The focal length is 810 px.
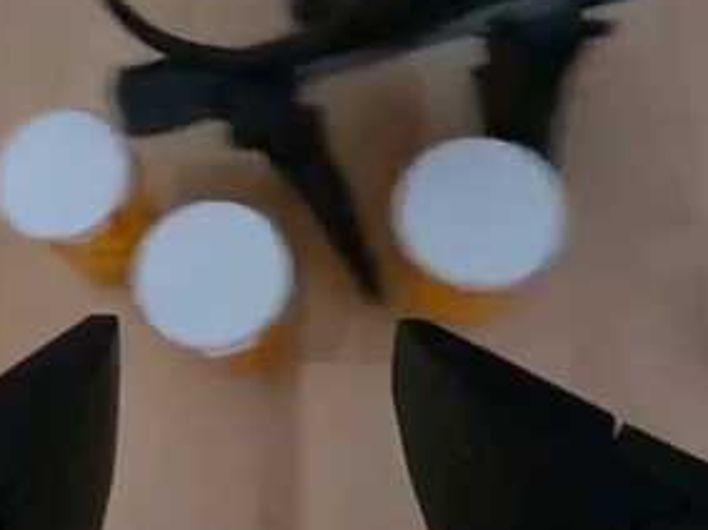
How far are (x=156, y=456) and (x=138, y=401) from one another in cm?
2.0

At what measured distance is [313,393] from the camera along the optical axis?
0.285m

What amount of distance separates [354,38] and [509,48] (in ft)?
0.159

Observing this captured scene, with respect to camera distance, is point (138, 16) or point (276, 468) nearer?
point (276, 468)

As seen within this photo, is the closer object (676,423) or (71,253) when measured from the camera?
(71,253)

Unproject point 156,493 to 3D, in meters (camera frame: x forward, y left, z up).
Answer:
(0.272, 0.068, -0.078)

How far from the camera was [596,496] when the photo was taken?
2.68 inches

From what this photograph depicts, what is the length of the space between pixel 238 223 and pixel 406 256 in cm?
5.0

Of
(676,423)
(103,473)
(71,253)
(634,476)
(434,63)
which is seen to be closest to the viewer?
(634,476)

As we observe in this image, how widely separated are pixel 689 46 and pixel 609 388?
14.6 centimetres

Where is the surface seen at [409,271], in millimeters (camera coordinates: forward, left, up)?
(256, -15, -2)

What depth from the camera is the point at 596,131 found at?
12.93 inches

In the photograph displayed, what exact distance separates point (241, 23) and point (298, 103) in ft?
0.412

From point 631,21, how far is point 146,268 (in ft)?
0.749

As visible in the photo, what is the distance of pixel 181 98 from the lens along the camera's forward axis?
0.231 m

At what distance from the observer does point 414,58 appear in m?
0.342

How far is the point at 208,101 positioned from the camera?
0.234 meters

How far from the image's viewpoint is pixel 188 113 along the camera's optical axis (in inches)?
9.15

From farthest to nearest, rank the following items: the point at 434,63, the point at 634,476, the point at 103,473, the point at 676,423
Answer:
1. the point at 434,63
2. the point at 676,423
3. the point at 103,473
4. the point at 634,476

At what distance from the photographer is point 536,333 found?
29.6 centimetres

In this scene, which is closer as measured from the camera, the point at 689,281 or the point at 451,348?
the point at 451,348

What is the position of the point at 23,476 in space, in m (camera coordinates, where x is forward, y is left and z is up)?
(0.062, 0.027, -0.017)

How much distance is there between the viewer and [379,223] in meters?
0.314
